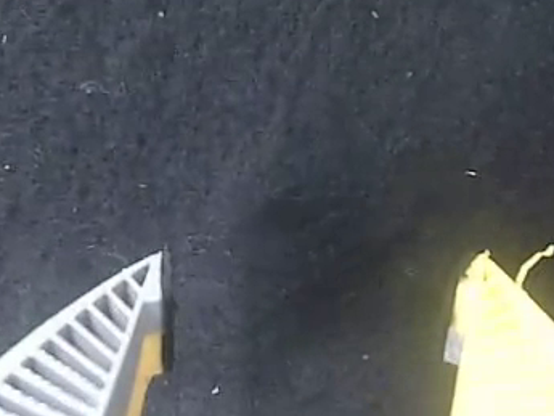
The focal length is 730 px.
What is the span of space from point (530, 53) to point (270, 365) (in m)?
0.078

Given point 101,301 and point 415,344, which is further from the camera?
point 415,344

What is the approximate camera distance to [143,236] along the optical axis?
145 millimetres

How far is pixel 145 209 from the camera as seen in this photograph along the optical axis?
0.145 metres

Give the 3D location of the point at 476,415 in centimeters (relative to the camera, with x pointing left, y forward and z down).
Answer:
(-2.5, 9.4, 2.6)

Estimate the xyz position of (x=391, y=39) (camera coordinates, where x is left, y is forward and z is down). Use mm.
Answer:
(-22, 140, -32)

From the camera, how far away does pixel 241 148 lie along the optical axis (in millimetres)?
143

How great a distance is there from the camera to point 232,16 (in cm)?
14.2

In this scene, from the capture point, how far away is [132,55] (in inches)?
5.63

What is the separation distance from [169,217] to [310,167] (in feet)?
0.098

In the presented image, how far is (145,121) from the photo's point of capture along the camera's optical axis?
0.471 feet

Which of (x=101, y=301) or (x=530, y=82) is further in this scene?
(x=530, y=82)

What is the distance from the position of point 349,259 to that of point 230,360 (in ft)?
0.101

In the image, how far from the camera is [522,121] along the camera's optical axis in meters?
0.140

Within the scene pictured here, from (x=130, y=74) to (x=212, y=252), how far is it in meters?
0.039

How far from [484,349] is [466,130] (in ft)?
0.163

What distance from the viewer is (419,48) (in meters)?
0.140

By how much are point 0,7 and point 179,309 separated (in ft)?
0.231

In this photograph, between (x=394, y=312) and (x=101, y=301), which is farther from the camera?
(x=394, y=312)

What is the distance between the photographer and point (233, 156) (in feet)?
0.470

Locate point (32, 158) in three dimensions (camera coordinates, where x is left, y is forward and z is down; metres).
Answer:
(0.049, 0.145, -0.010)
